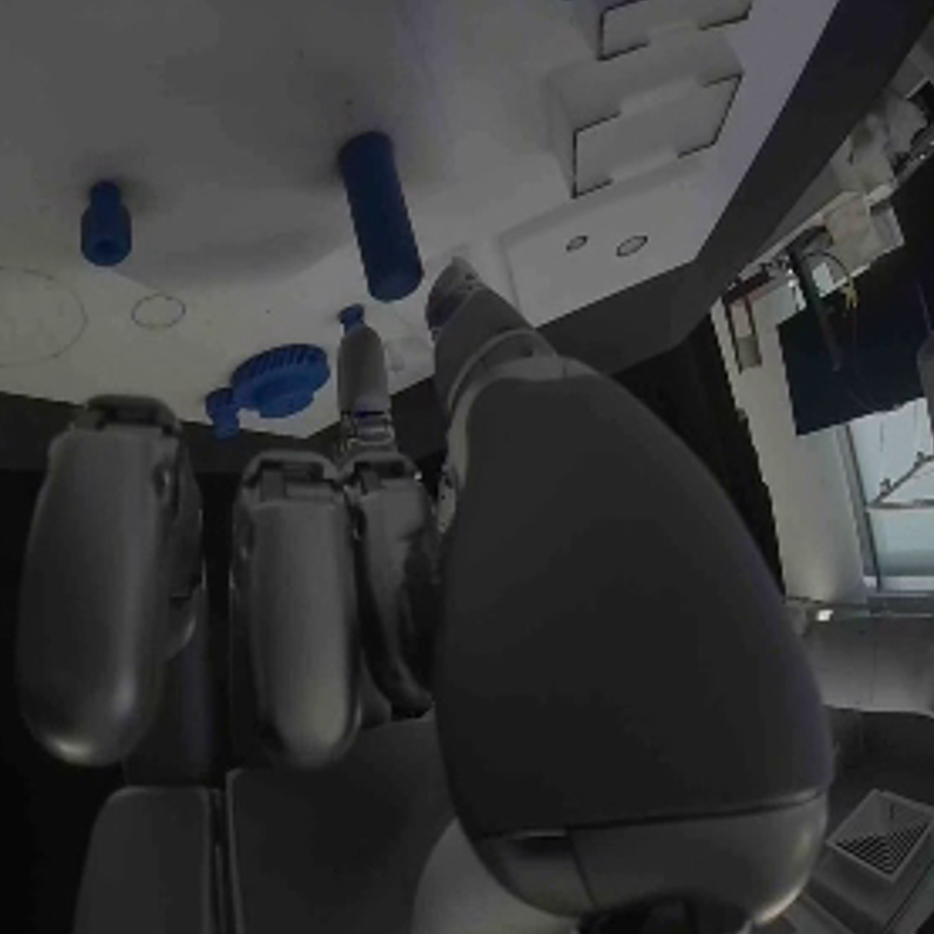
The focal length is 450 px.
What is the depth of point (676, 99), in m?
0.137
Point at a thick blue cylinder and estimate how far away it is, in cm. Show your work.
Position in the image: (382, 217)
Opposite edges: (360, 135), (400, 299)
Size in the image = √((400 - 360)² + (299 - 135)²) = 169 px
Real size ≈ 4.4 cm
Distance = focal length · real size / size in the image = 450 · 4.4 / 169 = 11.7 cm
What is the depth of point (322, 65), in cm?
9.5
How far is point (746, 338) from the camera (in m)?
3.973
